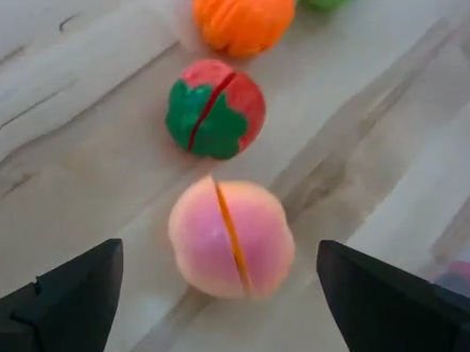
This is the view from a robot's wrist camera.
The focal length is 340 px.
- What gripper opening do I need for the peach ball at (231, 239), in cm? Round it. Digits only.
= 5
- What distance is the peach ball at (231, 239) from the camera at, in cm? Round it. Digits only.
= 13
